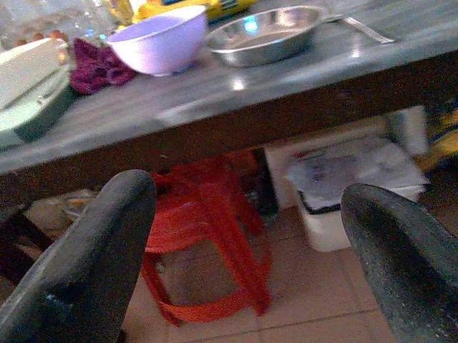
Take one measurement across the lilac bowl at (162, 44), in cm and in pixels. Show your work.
Actual size ≈ 12.4 cm
Edge pixels: (122, 60), (206, 29)
Size in the image = √((206 - 122)² + (60 - 29)²) = 90 px
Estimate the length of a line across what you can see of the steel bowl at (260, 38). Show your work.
Actual size ≈ 14.3 cm
Edge pixels: (212, 52), (322, 21)
Size in the image = √((322 - 212)² + (52 - 21)²) = 114 px
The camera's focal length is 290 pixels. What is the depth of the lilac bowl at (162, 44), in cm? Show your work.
Distance from the camera = focal length × actual size / size in the image = 290 × 12.4 / 90 = 40.0 cm
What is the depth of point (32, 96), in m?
0.44
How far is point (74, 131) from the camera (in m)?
0.38
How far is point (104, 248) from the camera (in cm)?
6.4
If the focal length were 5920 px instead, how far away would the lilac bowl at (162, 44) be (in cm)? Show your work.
Distance from the camera = focal length × actual size / size in the image = 5920 × 12.4 / 90 = 815.6 cm
